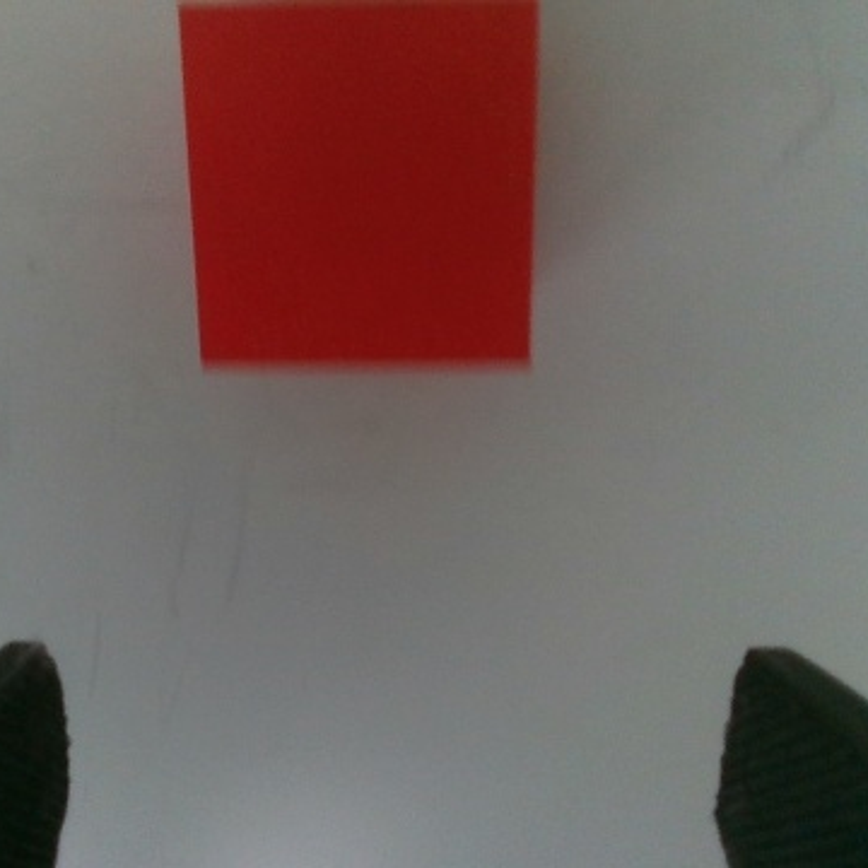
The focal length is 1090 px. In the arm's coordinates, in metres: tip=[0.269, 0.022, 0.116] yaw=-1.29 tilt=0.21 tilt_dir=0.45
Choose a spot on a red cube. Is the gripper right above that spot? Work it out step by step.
Red cube: pixel (360, 100)
Going straight down, the gripper lands at: (382, 531)
Error right in the picture ≈ -0.004 m
Error up in the picture ≈ 0.073 m
Picture right, in the arm's axes = (cos(yaw), sin(yaw)) = (cos(-1.29), sin(-1.29)) = (0.277, -0.961)
Picture up, in the arm's axes = (-sin(yaw), cos(yaw)) = (0.961, 0.277)
Move = error right × picture right + error up × picture up = -0.004 × (0.277, -0.961) + 0.073 × (0.961, 0.277) = (0.069, 0.024) m
New position = tip + move = (0.269, 0.022) + (0.069, 0.024) = (0.338, 0.046) m
Distance to move = √(0.069² + 0.024²) = 0.073 m
Lined up (within 0.02 m)? 0.073 ≥ 0.02, so no
